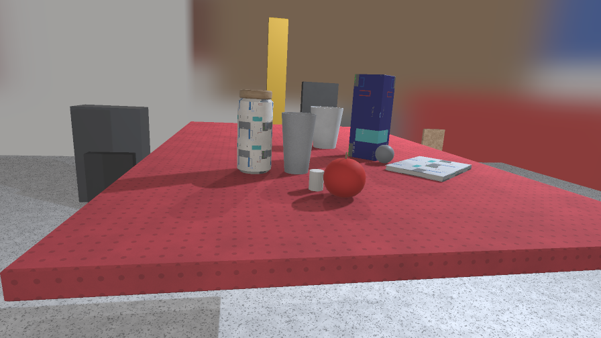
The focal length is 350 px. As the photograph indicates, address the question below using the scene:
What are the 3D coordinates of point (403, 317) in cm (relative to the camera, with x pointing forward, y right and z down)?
(173.6, 51.7, 74.6)

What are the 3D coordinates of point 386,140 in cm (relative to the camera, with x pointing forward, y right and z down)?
(85.0, 21.2, -7.0)

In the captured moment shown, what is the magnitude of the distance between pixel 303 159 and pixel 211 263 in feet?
1.18

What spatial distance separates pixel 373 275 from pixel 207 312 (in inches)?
61.68

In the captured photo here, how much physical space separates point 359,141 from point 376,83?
0.14 meters

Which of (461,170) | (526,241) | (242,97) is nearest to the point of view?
(526,241)

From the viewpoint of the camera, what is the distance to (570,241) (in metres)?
0.41

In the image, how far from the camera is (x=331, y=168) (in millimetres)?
506

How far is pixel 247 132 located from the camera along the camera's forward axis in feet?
2.02

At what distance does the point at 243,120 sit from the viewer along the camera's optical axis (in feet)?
2.02

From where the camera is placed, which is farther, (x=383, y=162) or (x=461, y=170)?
(x=383, y=162)

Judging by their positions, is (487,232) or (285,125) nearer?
(487,232)

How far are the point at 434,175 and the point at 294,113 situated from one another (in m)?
0.30

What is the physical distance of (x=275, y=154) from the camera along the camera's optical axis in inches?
32.88

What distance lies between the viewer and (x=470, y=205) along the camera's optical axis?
0.52 m

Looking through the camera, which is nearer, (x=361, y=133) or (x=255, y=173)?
(x=255, y=173)

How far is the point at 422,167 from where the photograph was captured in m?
0.72

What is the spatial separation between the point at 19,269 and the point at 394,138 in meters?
1.15

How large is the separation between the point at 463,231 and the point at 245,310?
1.53 meters

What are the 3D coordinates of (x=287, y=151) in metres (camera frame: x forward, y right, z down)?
(0.647, -0.024, -0.032)

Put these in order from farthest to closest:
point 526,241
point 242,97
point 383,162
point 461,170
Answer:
point 383,162, point 461,170, point 242,97, point 526,241

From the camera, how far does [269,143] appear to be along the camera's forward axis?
639 millimetres

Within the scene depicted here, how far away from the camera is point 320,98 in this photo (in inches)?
105.38
